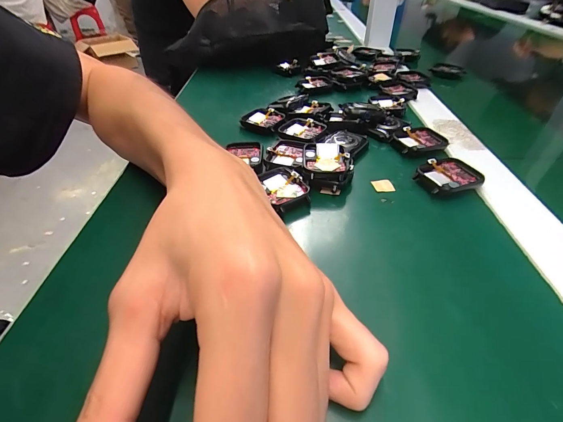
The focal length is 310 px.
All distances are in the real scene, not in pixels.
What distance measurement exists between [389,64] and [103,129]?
40.3 centimetres

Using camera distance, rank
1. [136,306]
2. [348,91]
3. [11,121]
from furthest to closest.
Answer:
[348,91] > [11,121] > [136,306]

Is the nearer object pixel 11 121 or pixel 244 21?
pixel 11 121

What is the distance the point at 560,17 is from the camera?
0.772 metres

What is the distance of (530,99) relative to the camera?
1.232m

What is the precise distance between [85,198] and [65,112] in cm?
142.6

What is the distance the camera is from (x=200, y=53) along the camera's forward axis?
1.608ft

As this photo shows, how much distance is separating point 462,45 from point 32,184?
8.266 ft

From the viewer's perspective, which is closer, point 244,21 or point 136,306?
point 136,306

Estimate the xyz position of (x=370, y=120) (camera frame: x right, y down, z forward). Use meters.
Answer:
(0.089, -0.091, 0.310)

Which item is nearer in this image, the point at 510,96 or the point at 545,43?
the point at 545,43

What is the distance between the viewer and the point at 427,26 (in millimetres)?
2017

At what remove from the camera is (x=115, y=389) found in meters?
0.101

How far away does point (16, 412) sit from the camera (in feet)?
0.456

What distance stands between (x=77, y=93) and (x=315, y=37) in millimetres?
378

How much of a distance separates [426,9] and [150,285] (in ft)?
7.384

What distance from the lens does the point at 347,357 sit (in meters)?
0.132

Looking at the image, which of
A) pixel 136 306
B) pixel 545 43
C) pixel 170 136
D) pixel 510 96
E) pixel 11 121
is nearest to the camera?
pixel 136 306

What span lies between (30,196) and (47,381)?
5.612 feet

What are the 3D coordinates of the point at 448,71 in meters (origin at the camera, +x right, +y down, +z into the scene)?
(0.247, -0.206, 0.457)

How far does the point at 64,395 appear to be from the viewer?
0.145 meters

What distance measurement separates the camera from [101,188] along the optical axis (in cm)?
154.7

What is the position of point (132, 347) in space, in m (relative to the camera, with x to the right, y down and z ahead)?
(-0.052, 0.048, 0.108)
